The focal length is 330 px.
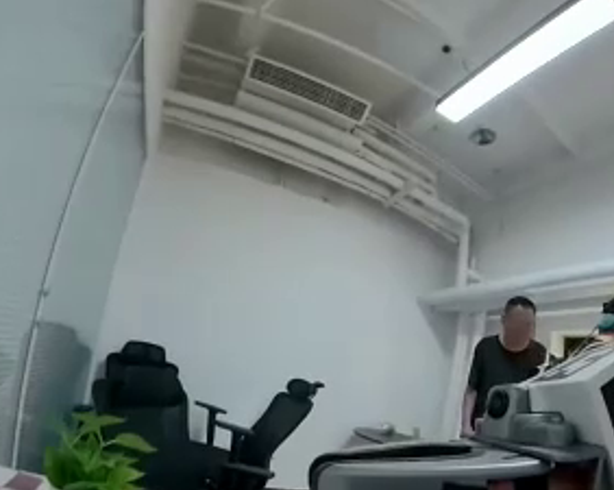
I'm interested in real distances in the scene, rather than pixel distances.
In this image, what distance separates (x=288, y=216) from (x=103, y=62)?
196.8 centimetres

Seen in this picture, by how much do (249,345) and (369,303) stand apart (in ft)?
3.863

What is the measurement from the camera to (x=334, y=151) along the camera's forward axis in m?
2.601

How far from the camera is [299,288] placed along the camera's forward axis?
2.682 m

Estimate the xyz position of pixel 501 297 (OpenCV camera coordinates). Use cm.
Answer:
(160.4, 35.6, 255.4)

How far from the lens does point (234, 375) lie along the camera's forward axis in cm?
224.1

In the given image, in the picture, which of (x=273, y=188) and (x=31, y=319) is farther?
(x=273, y=188)

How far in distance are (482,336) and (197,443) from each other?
260.4cm

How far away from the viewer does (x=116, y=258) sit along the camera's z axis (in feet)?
6.364

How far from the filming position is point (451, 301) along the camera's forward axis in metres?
2.923

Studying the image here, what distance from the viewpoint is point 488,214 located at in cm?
330.0

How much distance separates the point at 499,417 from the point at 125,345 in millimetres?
2273

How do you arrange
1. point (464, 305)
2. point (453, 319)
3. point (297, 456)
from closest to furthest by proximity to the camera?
1. point (297, 456)
2. point (464, 305)
3. point (453, 319)

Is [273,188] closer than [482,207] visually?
Yes

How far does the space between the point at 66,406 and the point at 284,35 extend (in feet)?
9.397

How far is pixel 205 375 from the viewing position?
215.1cm

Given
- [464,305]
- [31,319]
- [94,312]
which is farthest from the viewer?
[464,305]

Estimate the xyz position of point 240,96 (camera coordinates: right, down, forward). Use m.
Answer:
(-0.433, -1.059, 2.289)

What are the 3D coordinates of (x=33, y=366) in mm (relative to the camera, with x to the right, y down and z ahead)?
(-934, 373, 822)

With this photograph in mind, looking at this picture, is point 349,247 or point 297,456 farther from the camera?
point 349,247

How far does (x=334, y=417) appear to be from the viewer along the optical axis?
248.9cm

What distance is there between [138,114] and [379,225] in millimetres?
2311

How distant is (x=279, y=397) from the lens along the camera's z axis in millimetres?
2130
